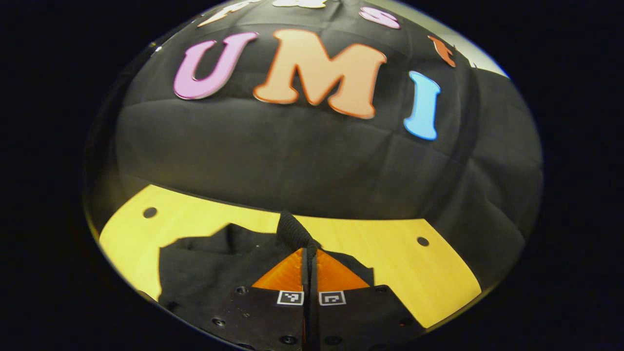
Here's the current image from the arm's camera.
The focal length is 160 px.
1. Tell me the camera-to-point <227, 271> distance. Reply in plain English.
Point <227, 271> lies at roughly 19.3 cm from the camera.
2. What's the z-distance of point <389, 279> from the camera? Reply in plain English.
Relative to the camera, point <389, 279> sits at a depth of 23.1 cm.
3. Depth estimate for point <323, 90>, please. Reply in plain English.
Point <323, 90> appears at a camera distance of 34.2 cm.
